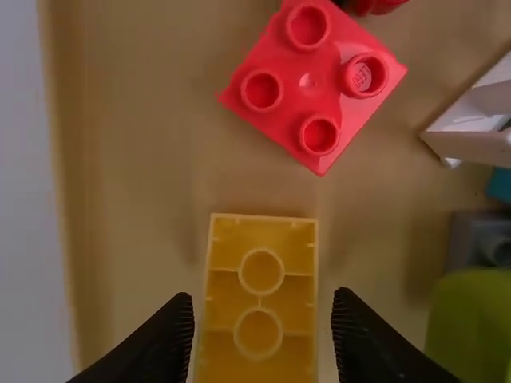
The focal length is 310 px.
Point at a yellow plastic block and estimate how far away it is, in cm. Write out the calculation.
Location: (258, 323)
Endpoints: (205, 298), (316, 299)
Span in pixels = sqrt((316 - 205)^2 + (299 - 298)^2) = 111 px
Physical span ≈ 3.2 cm
Depth = focal length * physical span / span in pixels = 310 * 3.2 / 111 = 8.9 cm
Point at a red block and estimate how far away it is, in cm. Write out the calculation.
Location: (311, 83)
Endpoints: (269, 137), (355, 23)
Span in pixels = sqrt((355 - 269)^2 + (137 - 23)^2) = 143 px
Physical span ≈ 3.2 cm
Depth = focal length * physical span / span in pixels = 310 * 3.2 / 143 = 6.9 cm
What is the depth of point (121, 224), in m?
0.11
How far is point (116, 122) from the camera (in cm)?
9.7
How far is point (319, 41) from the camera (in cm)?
6.9
